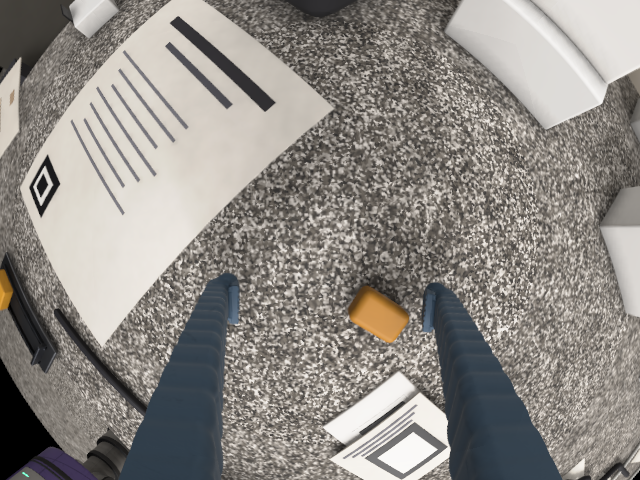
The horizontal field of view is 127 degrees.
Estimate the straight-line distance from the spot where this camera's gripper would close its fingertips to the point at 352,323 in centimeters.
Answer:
5.5

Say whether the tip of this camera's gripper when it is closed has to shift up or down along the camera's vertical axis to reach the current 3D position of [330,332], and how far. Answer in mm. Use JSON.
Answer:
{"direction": "down", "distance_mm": 46}

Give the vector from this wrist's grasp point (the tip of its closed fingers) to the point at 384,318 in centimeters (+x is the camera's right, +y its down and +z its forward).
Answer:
(5.5, 1.8, -0.7)

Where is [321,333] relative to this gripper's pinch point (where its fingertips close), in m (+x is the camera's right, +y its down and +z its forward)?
(-0.010, 0.047, 0.035)

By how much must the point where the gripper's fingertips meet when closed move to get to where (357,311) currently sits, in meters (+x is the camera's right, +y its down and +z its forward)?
(0.027, 0.010, -0.006)

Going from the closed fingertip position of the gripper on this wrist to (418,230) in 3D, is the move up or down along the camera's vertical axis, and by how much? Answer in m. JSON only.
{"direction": "up", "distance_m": 0.075}

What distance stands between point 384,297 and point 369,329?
0.123ft

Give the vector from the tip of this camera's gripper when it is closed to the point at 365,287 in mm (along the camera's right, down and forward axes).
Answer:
(38, -12, 16)

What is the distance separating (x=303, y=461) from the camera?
337 mm

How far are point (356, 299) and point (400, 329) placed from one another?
0.06 meters

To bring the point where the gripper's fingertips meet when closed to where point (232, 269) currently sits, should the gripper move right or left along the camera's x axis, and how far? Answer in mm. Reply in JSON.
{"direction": "left", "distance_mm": 116}

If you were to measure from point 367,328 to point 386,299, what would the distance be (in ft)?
0.12

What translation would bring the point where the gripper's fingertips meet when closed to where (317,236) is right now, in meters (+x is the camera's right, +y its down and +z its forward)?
(-0.015, -0.068, 0.032)

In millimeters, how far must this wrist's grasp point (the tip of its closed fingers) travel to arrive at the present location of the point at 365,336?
75

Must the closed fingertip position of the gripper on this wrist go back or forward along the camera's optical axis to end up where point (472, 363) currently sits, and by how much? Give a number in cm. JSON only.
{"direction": "back", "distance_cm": 18.9}

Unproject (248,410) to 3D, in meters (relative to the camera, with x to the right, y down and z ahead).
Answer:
(-0.096, 0.230, 0.336)

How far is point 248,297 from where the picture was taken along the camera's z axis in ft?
1.09

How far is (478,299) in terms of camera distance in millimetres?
326

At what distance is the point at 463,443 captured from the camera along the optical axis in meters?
0.07

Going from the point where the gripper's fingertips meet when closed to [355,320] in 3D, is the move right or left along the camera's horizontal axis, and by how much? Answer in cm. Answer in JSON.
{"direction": "right", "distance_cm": 2.5}
